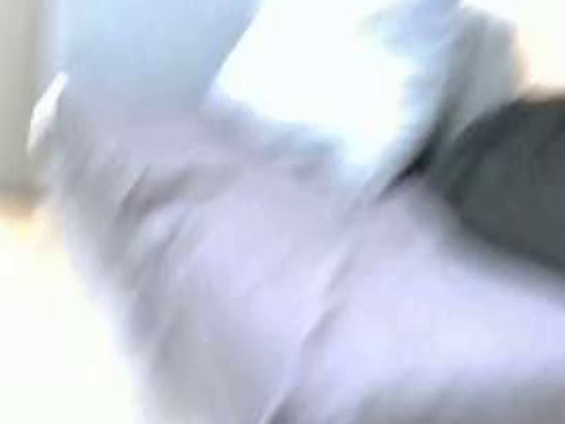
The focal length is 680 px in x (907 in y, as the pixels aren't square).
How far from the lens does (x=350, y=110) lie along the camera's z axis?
49.94 inches

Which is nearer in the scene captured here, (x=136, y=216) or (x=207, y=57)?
(x=136, y=216)

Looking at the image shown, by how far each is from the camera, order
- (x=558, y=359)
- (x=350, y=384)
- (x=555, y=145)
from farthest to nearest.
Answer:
(x=555, y=145) → (x=558, y=359) → (x=350, y=384)

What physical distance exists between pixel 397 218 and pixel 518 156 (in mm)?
207

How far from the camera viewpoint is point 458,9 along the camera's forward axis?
1241 millimetres

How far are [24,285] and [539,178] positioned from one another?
42.07 inches

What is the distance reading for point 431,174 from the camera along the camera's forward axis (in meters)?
1.26

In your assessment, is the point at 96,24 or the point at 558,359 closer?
the point at 558,359

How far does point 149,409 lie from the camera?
2.818 ft

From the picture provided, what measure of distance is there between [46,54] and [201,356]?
4.040 feet

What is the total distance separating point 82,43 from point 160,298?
1.11m

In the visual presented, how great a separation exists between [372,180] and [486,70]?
27.0cm

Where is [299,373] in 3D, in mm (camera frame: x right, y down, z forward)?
(14, 105, 583)

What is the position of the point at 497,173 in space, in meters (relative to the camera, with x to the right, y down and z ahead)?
(0.332, -0.041, 1.122)

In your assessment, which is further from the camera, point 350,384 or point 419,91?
point 419,91

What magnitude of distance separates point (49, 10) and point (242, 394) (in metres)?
1.32

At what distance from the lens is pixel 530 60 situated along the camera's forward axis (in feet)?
4.43

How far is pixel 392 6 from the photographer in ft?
4.11

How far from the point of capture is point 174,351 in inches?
28.38

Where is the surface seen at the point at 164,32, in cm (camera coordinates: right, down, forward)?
(-30.4, -33.9, 175.9)

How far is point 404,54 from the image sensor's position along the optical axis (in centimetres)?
125.0

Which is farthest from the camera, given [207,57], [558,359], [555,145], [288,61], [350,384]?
[207,57]

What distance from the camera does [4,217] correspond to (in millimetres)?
1765
